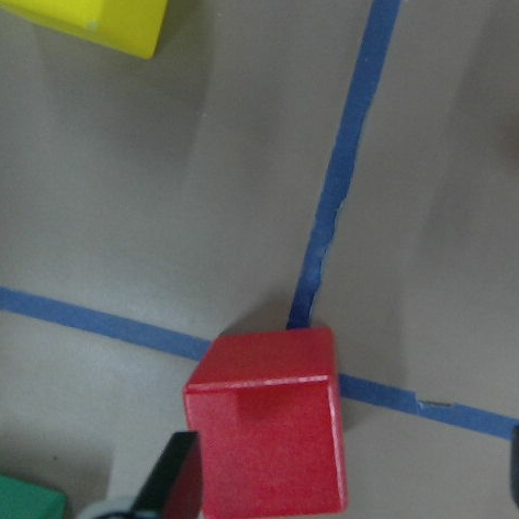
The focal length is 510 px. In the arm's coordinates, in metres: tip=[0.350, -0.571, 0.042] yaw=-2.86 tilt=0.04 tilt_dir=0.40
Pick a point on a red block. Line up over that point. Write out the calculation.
Red block: pixel (262, 392)
Going straight down, the gripper lands at: (348, 380)
Gap right in the picture ~ -0.028 m
Gap up in the picture ~ 0.015 m, after correcting for the viewing angle (in raw pixels, the point is below the landing spot)
Picture right, in the arm's axes = (cos(yaw), sin(yaw)) = (cos(-2.86), sin(-2.86)) = (-0.961, -0.278)
Picture up, in the arm's axes = (-sin(yaw), cos(yaw)) = (0.278, -0.961)
Move = gap right * picture right + gap up * picture up = -0.028 * (-0.961, -0.278) + 0.015 * (0.278, -0.961) = (0.031, -0.007) m
Goal = tip + move = (0.350, -0.571) + (0.031, -0.007) = (0.381, -0.578) m
Length of the move = sqrt(0.031**2 + (-0.007)**2) = 0.032 m
Lined up before the move (within 0.02 m)? 0.032 >= 0.02, so no
